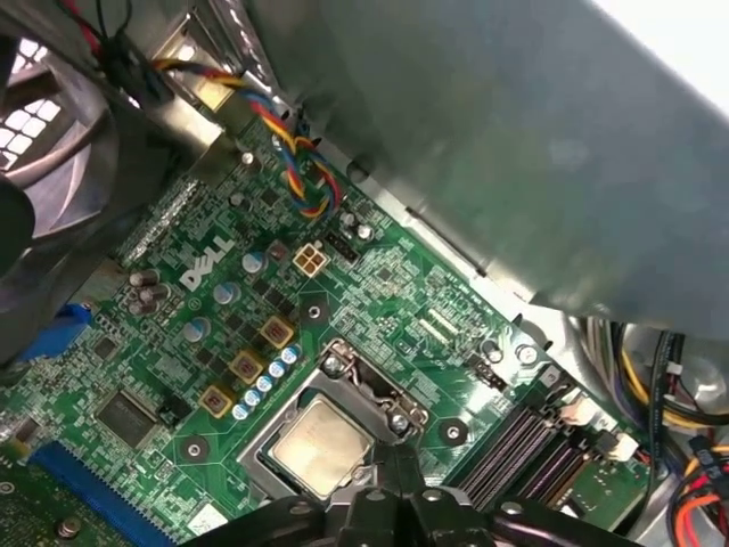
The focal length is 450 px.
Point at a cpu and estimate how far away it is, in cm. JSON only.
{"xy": [321, 446], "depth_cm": 17.9}
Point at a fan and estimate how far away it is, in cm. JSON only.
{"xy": [67, 125], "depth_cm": 13.0}
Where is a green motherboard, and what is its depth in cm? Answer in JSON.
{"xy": [171, 377], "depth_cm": 18.5}
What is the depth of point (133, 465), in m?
0.185
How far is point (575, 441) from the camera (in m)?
0.178
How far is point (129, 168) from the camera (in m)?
0.120
